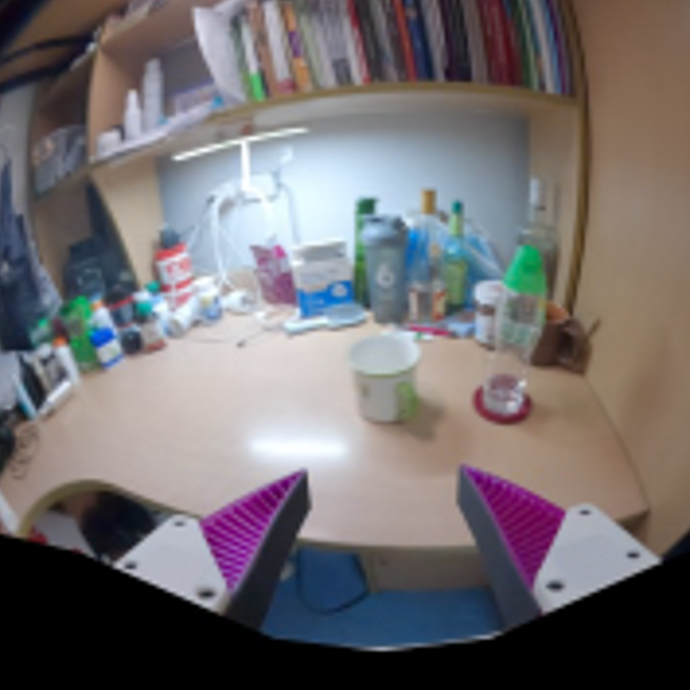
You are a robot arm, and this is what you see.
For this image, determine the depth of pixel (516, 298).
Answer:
The distance between the lens and pixel (516, 298) is 13.7 inches.
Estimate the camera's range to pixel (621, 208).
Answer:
In this image, the depth of pixel (621, 208) is roughly 13.1 inches.
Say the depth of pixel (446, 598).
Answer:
The distance from the camera to pixel (446, 598) is 30.4 inches.
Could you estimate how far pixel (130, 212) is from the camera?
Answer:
The depth at pixel (130, 212) is 27.3 inches.
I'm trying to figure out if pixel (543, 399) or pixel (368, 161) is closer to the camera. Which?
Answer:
Comparing pixel (543, 399) and pixel (368, 161), the smaller distance from the camera belongs to pixel (543, 399).
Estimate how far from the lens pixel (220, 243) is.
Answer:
Along the camera's viewing axis, pixel (220, 243) is 37.8 inches out.
